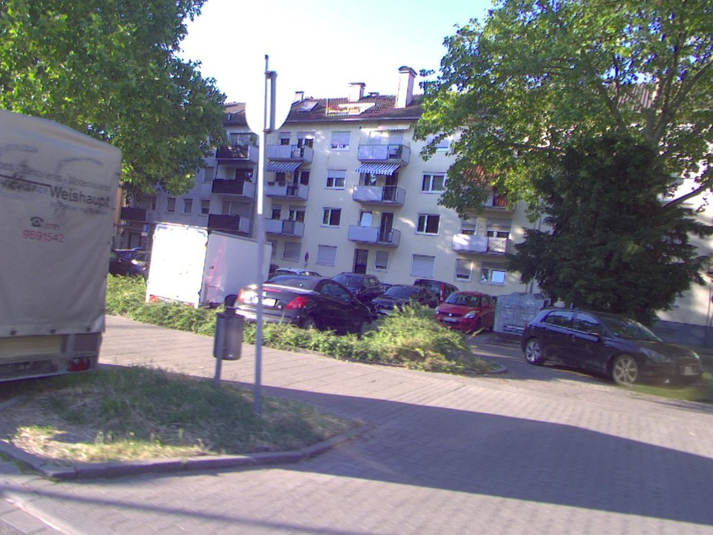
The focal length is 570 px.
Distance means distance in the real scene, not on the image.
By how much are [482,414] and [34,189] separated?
5529mm

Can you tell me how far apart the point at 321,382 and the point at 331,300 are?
442 cm

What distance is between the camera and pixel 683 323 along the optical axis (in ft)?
111

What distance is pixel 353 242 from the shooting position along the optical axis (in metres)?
40.9

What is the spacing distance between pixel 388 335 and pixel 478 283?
28.2 meters

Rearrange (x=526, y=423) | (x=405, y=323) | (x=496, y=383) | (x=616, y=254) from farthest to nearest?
(x=616, y=254), (x=405, y=323), (x=496, y=383), (x=526, y=423)

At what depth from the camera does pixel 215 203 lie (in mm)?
47713

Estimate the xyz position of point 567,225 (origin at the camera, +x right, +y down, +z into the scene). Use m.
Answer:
(7.96, -1.54, 22.97)

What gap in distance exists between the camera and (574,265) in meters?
19.9

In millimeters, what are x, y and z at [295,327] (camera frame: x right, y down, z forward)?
(-1174, 1116, 10949)

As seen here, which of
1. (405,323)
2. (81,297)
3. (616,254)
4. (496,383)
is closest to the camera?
(81,297)

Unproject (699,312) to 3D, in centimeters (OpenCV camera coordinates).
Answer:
(1856, 237, 3344)

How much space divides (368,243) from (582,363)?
28.1 meters

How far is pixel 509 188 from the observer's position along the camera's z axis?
100 ft

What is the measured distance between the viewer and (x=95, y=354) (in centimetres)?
553

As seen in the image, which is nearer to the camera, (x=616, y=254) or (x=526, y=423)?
(x=526, y=423)

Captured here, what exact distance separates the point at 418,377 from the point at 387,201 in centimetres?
3129

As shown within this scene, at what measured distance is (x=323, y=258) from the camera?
43.4 m

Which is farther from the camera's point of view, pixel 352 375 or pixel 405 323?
pixel 405 323

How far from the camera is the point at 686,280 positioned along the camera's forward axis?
2068 cm

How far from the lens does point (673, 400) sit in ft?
37.6

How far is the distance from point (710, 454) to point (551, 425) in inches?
66.5

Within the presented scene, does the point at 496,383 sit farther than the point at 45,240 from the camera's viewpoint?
Yes
